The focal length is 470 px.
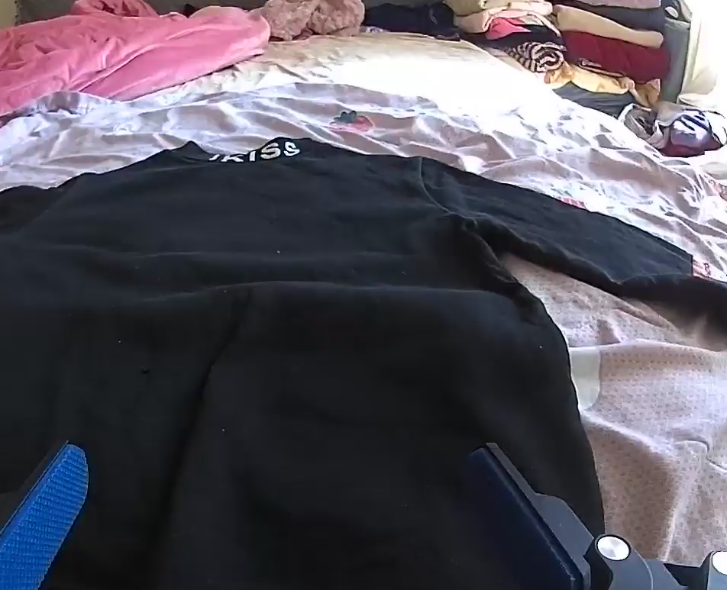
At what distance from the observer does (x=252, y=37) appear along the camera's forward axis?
1131 millimetres

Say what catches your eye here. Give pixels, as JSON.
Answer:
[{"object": "bed", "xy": [686, 428]}]

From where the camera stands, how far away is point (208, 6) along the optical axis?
174.8 cm

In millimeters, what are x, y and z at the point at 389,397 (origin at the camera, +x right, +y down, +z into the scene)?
(14, 51, 233)

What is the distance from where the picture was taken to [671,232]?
1.351 ft

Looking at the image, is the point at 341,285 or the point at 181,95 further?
the point at 181,95

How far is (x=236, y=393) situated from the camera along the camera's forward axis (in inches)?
9.01

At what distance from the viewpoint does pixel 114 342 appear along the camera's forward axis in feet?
0.797

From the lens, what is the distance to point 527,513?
0.083 m

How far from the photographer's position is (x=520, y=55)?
4.957 ft

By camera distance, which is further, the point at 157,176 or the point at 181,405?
the point at 157,176

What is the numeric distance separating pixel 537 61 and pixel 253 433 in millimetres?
1728

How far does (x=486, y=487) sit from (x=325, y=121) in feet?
1.867

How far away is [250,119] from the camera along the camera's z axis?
0.578m

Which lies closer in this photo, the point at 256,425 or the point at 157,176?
the point at 256,425

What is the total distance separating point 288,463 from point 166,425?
0.065 m

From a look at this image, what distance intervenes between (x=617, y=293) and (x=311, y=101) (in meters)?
0.488

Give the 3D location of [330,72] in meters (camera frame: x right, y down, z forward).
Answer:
(-0.057, -0.498, 0.970)
